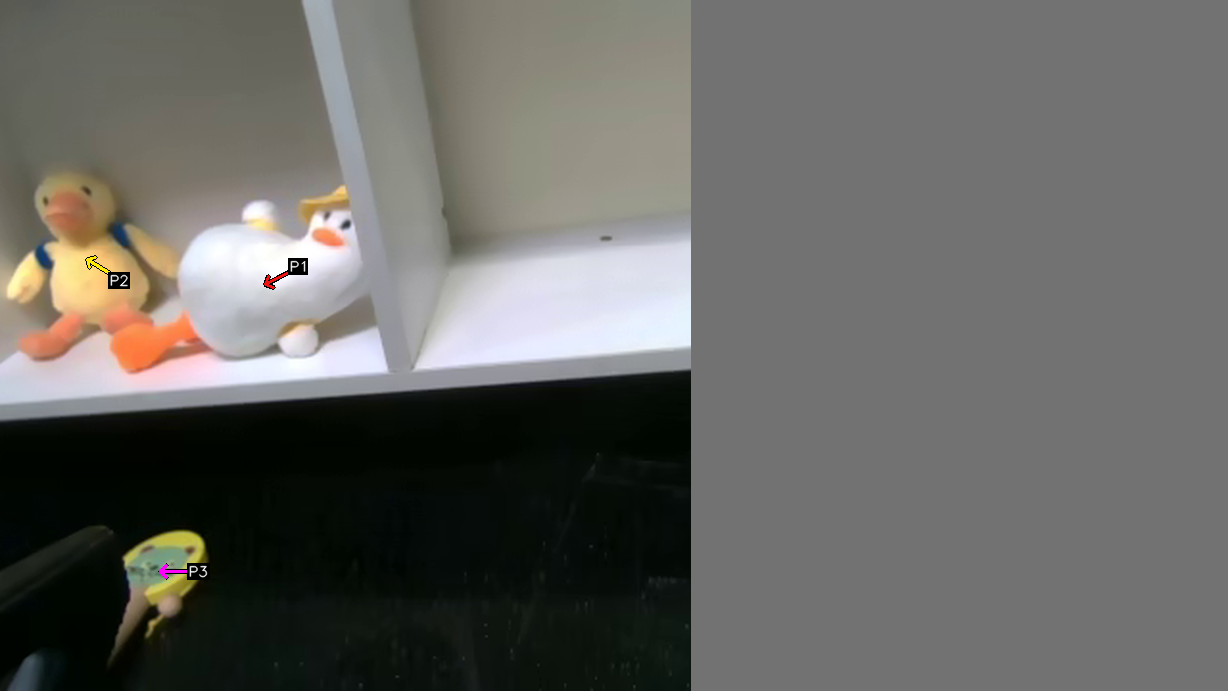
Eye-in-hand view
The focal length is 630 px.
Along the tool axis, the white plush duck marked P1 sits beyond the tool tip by two hundred forty-two millimetres.
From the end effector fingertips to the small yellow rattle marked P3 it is two hundred eighty-seven millimetres.
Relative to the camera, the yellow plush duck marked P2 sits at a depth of four hundred thirty-nine millimetres.
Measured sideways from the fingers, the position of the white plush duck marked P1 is ninety-one millimetres left.
